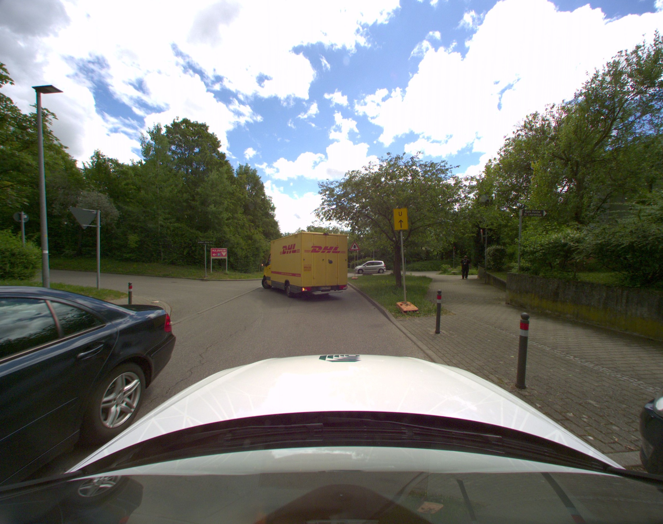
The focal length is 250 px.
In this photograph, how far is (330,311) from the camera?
7.56 m

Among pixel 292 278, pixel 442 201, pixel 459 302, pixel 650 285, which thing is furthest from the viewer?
pixel 442 201

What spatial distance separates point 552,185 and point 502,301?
5.01 meters

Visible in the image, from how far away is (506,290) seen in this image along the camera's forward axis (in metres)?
7.88

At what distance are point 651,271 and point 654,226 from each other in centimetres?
93

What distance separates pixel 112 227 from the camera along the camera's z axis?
18.4 m

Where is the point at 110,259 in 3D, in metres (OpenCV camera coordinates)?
(-17.47, -0.10, 19.19)

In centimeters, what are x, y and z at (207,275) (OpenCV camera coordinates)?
(-983, 111, 1889)

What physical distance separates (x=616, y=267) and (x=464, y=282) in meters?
10.7

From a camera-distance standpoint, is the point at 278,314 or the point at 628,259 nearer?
the point at 628,259

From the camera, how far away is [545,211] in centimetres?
916

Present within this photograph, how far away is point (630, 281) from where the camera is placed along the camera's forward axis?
4.88m

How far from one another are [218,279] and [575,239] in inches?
767

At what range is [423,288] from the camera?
11993mm

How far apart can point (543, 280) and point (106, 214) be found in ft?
80.9

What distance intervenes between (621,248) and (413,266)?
92.6ft

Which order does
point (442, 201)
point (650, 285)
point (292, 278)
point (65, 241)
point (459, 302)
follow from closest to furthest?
point (650, 285)
point (459, 302)
point (292, 278)
point (442, 201)
point (65, 241)

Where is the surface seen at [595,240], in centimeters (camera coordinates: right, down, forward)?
(523, -39, 500)

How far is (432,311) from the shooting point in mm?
6881

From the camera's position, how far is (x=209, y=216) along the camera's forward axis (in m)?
19.6

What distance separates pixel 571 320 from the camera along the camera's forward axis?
5.64m

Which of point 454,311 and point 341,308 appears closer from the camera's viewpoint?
point 454,311

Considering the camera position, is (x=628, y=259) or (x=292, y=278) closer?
(x=628, y=259)
